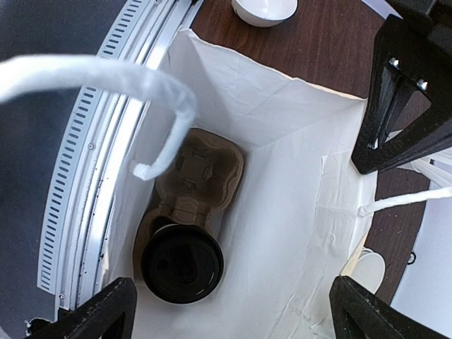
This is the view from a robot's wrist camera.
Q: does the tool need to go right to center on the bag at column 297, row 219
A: yes
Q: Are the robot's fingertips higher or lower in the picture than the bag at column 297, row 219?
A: The robot's fingertips are lower in the picture.
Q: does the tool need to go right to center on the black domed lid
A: no
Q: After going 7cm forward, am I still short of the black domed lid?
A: yes
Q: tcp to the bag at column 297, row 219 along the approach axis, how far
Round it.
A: 8cm or so.
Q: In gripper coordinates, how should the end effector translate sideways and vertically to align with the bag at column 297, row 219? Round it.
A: Move the gripper 5cm right and 2cm down.
